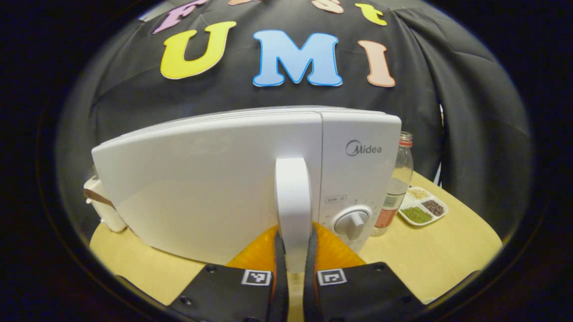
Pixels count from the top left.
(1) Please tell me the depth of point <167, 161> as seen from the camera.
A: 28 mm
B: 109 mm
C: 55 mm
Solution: B: 109 mm
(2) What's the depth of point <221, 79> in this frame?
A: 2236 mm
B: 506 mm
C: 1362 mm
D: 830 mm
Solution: B: 506 mm
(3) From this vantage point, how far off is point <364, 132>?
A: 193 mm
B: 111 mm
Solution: B: 111 mm
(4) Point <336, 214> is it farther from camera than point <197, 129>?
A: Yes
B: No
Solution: A: Yes
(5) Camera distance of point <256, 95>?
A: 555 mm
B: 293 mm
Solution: A: 555 mm
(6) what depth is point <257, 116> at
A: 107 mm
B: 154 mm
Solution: A: 107 mm
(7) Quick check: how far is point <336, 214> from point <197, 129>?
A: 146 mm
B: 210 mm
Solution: A: 146 mm
